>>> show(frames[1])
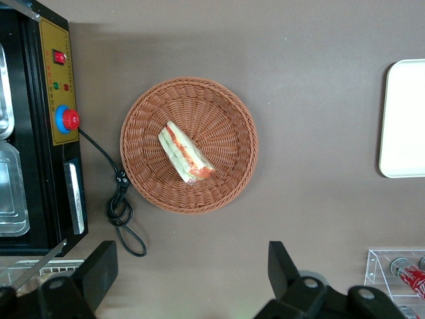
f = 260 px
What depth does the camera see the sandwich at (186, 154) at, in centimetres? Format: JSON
{"result_cm": 50.2}
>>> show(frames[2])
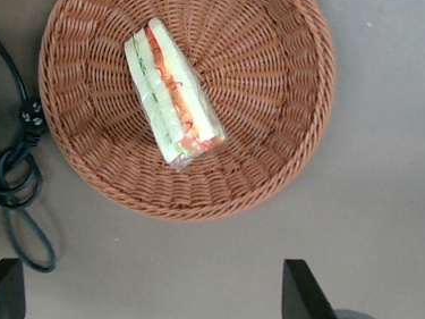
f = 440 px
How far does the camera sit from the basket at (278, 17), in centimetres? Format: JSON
{"result_cm": 43.9}
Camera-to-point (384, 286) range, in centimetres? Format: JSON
{"result_cm": 57.4}
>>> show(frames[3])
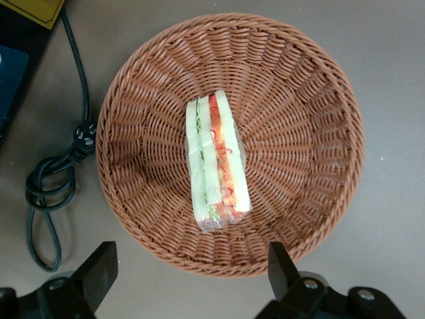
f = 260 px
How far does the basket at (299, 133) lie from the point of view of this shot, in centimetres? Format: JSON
{"result_cm": 31.2}
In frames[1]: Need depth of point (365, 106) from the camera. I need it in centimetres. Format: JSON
{"result_cm": 58.3}
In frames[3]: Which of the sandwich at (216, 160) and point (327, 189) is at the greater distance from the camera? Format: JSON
{"result": "point (327, 189)"}
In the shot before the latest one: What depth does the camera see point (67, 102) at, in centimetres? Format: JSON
{"result_cm": 45.1}
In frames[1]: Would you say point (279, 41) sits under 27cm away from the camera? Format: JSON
{"result": false}
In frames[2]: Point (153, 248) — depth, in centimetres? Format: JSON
{"result_cm": 55.7}
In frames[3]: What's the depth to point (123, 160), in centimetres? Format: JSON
{"result_cm": 30.9}
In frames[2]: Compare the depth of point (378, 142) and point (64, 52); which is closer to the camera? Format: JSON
{"result": "point (64, 52)"}
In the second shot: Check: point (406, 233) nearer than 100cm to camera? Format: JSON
{"result": true}
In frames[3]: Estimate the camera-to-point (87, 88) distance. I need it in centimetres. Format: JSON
{"result_cm": 32.7}
